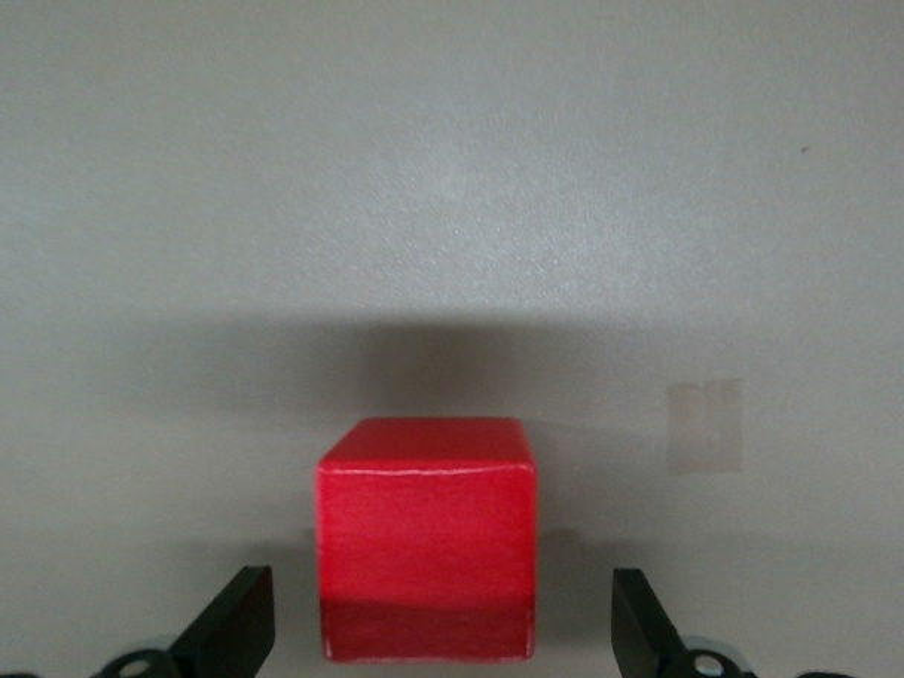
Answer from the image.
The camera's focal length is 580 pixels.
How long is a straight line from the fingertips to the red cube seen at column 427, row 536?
It's 3.8 cm.
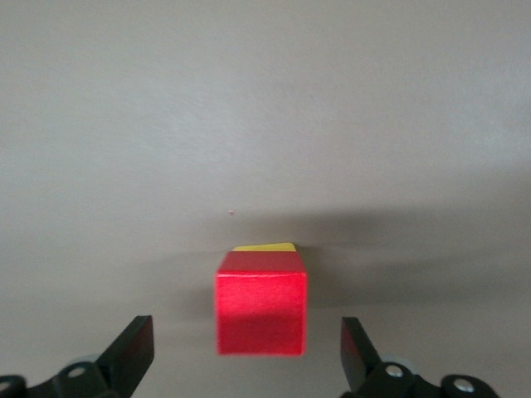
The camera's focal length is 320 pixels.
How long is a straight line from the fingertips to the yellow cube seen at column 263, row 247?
It's 10.8 cm.
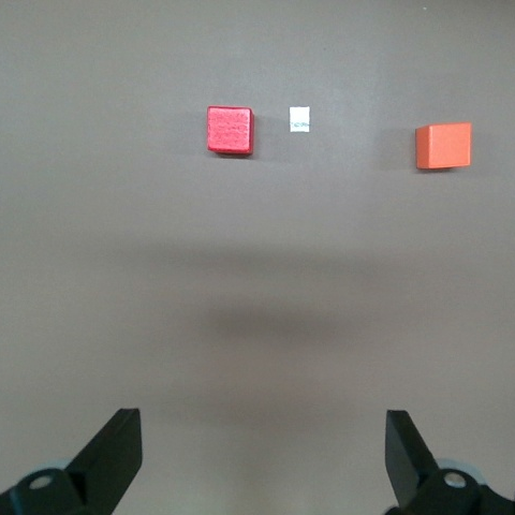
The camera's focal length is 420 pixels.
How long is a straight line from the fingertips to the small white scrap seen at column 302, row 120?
It's 42.9 cm.
